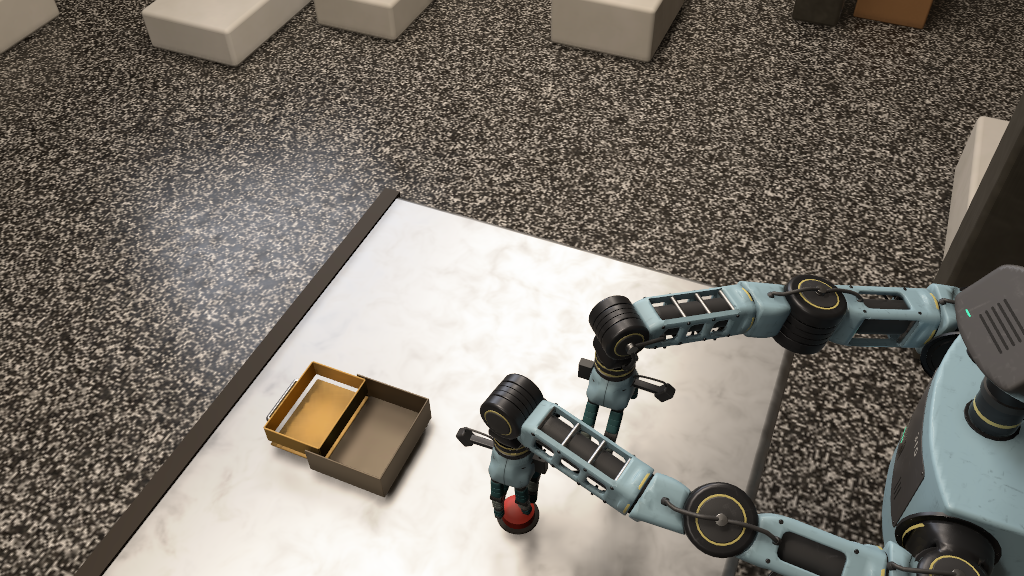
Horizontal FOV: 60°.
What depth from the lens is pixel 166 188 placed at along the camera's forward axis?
321.2 cm

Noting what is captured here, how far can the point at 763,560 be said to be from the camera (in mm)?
1080

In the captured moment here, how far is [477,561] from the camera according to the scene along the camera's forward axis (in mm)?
1349

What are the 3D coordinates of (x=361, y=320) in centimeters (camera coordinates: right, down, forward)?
(-28.7, 6.2, 169.0)

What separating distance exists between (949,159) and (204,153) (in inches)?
109.18

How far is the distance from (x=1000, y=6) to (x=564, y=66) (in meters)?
2.035

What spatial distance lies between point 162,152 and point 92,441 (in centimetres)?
130.7

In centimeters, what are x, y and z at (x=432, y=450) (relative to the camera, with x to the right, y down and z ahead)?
(-13.3, 27.3, 148.7)

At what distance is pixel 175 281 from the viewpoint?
288.7 centimetres

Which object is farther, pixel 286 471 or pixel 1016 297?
pixel 286 471

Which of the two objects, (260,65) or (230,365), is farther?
(260,65)

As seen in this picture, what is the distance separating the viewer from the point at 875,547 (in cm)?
108.3

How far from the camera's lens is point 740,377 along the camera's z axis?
1.582 m

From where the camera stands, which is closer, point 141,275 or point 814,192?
point 141,275

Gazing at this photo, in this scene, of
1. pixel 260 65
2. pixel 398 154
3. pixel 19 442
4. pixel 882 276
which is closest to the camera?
pixel 19 442

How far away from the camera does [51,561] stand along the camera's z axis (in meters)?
2.220

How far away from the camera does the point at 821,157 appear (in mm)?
3278

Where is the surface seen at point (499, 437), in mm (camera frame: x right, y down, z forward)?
(-17, 205, 1216)

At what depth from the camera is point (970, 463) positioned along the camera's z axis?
1118 millimetres

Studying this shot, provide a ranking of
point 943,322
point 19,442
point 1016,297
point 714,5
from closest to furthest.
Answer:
point 1016,297
point 943,322
point 19,442
point 714,5

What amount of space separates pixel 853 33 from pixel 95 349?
10.705 feet

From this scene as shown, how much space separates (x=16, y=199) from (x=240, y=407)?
7.059 ft

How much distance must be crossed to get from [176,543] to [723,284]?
1936mm
